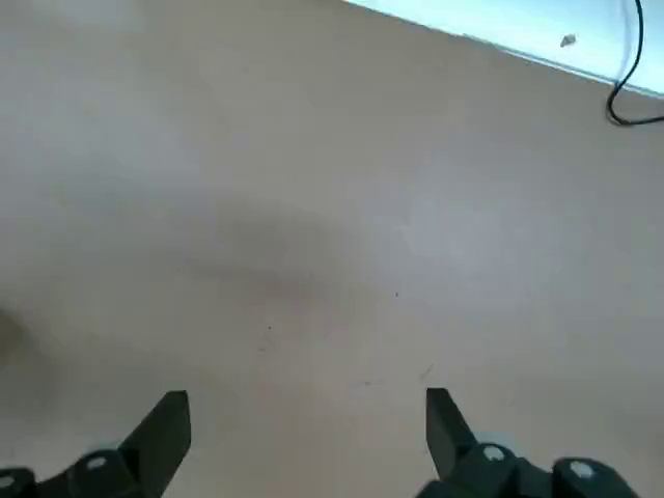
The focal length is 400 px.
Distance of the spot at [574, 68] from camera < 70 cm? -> yes
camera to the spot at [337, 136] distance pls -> Depth: 45.4 cm.
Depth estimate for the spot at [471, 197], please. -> About 45.1 cm.
